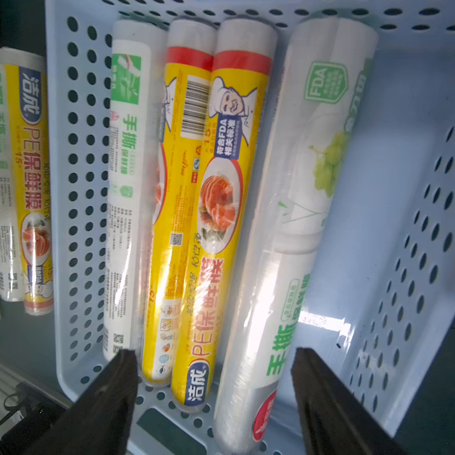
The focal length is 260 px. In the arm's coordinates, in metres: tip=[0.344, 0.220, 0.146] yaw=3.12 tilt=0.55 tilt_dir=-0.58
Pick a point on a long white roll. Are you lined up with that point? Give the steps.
Long white roll: at (332, 44)
Spot straight below the gripper: (276, 279)
Offset right in the picture ≈ 0.024 m
Offset up in the picture ≈ 0.129 m
Picture right, in the arm's axes = (cos(yaw), sin(yaw)) = (cos(3.12), sin(3.12)) = (-1.000, 0.022)
Picture up, in the arm's axes = (-sin(yaw), cos(yaw)) = (-0.022, -1.000)
Move = offset right × picture right + offset up × picture up = 0.024 × (-1.000, 0.022) + 0.129 × (-0.022, -1.000) = (-0.027, -0.128) m
Target = tip + move = (0.344, 0.220) + (-0.027, -0.128) = (0.317, 0.092) m
Distance to move = √((-0.027)² + (-0.128)²) = 0.131 m
Lined up (within 0.02 m)? 0.131 ≥ 0.02, so no
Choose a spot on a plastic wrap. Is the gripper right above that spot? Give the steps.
Plastic wrap: at (246, 38)
Spot straight below the gripper: (276, 279)
Offset right in the picture ≈ -0.024 m
Offset up in the picture ≈ 0.142 m
Picture right, in the arm's axes = (cos(yaw), sin(yaw)) = (cos(3.12), sin(3.12)) = (-1.000, 0.022)
Picture up, in the arm's axes = (-sin(yaw), cos(yaw)) = (-0.022, -1.000)
Move = offset right × picture right + offset up × picture up = -0.024 × (-1.000, 0.022) + 0.142 × (-0.022, -1.000) = (0.021, -0.143) m
Target = tip + move = (0.344, 0.220) + (0.021, -0.143) = (0.365, 0.077) m
Distance to move = √(0.021² + (-0.143)²) = 0.145 m
Lined up (within 0.02 m)? 0.145 ≥ 0.02, so no
